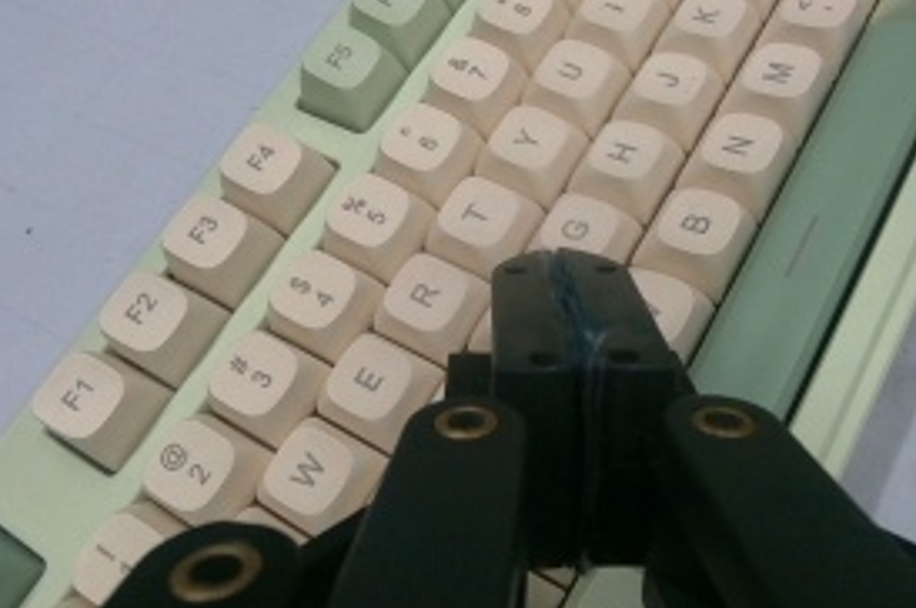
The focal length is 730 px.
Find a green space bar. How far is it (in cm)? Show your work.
Position in the image: (773, 319)
Edge pixels: (783, 190), (870, 232)
Span in pixels = √((870 − 783)² + (232 − 190)²) = 97 px
Physical span ≈ 1.7 cm
Distance from the camera = focal length × physical span / span in pixels = 730 × 1.7 / 97 = 12.8 cm
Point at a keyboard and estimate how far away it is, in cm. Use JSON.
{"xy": [710, 118], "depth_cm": 14.4}
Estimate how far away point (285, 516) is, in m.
0.12
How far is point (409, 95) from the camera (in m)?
0.15
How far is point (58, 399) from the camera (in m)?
0.13
